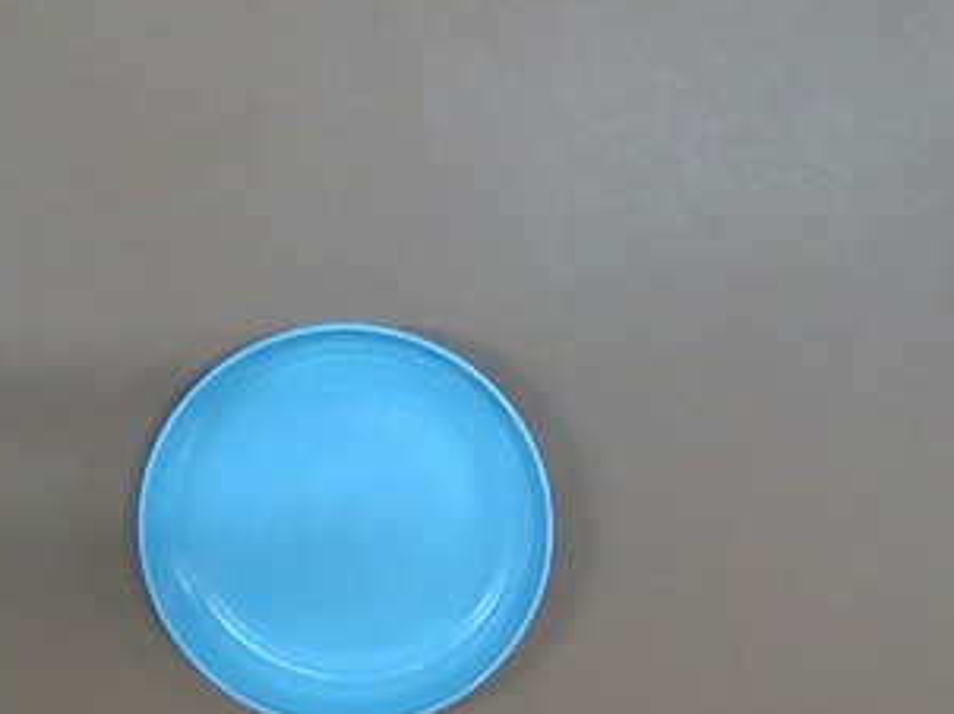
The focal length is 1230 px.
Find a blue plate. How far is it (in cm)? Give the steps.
Location: (342, 507)
Edge pixels: (137, 527), (551, 527)
Size in pixels = 551 - 137 = 414 px
Real size ≈ 19.8 cm
Distance = focal length * real size / size in pixels = 1230 * 19.8 / 414 = 58.8 cm
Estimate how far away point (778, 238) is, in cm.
59.3
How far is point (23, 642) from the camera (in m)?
0.612
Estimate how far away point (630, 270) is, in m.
0.594
